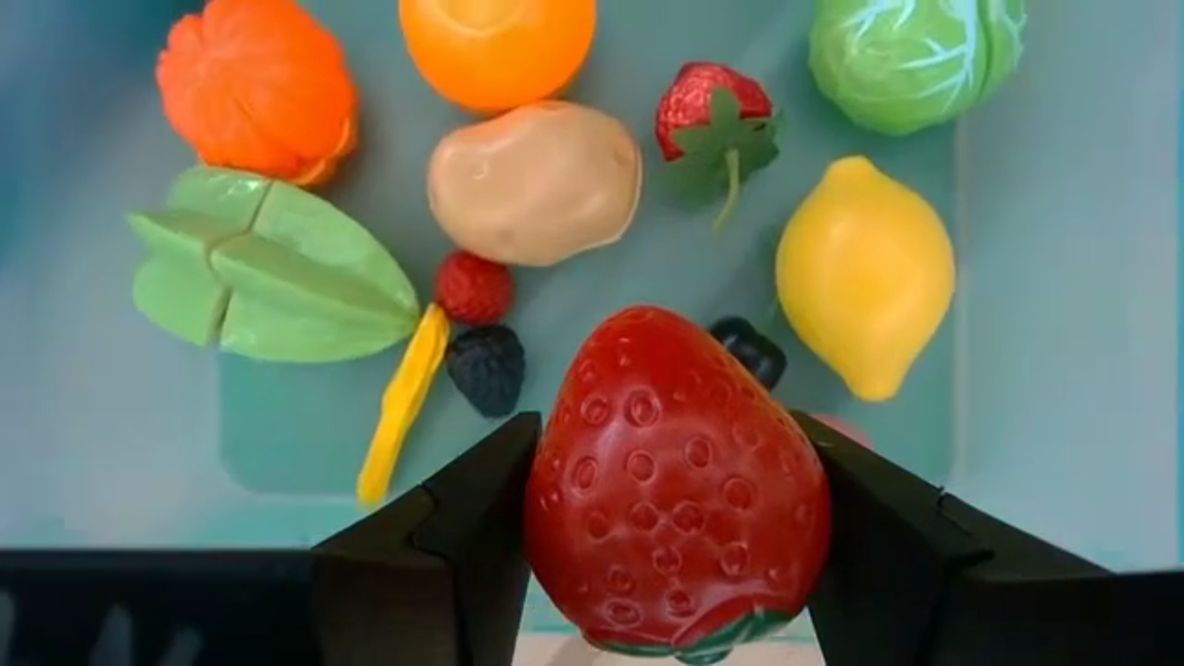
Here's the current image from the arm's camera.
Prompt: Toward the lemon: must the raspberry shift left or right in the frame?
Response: Right.

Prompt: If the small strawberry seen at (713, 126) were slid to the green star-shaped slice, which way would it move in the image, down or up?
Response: Down.

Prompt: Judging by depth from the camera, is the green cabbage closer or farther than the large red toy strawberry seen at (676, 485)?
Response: Farther.

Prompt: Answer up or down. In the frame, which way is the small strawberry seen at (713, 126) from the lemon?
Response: Up.

